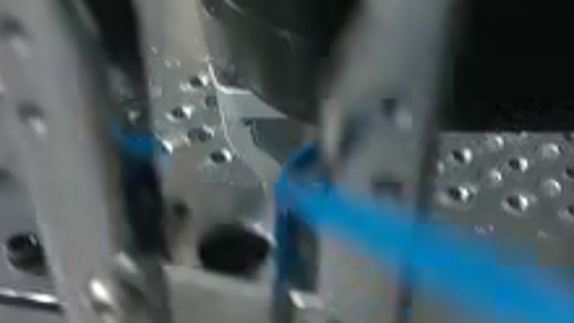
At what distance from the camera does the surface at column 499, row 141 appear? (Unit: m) Its depth is about 0.278 m.
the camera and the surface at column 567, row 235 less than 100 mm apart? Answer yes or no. No.
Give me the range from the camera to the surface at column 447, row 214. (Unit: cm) Maybe 25.0 cm.
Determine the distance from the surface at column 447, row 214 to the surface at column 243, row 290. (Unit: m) roughly 0.191 m
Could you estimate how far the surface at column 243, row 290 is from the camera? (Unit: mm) It's about 67 mm away.
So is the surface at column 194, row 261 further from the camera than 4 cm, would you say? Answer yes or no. Yes.
